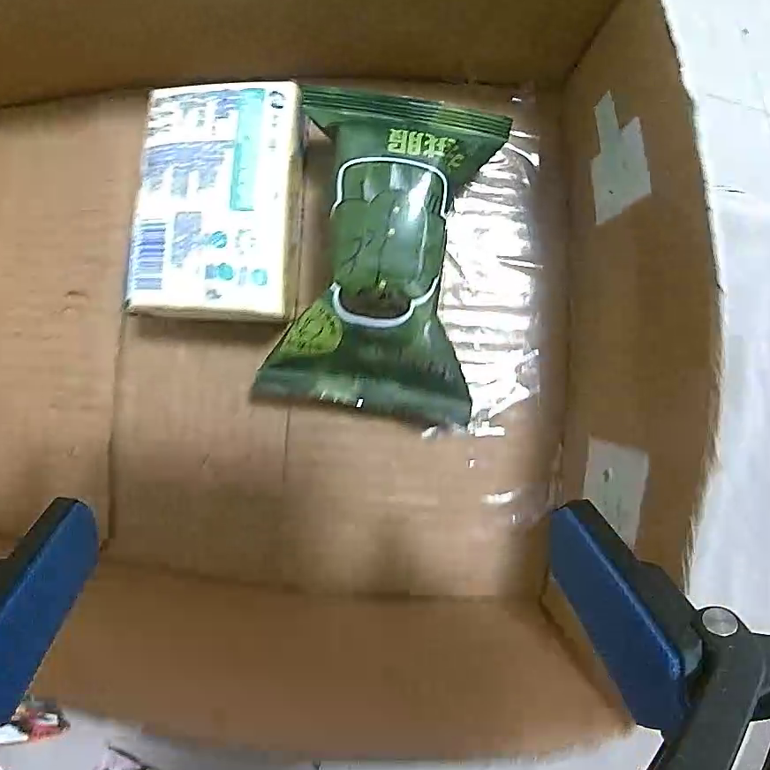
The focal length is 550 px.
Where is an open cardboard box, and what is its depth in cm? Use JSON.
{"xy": [626, 243], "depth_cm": 16.2}
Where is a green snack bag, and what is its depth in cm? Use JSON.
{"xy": [383, 260], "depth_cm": 18.9}
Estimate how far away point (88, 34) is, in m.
0.204
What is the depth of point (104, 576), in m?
0.214
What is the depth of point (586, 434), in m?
0.186
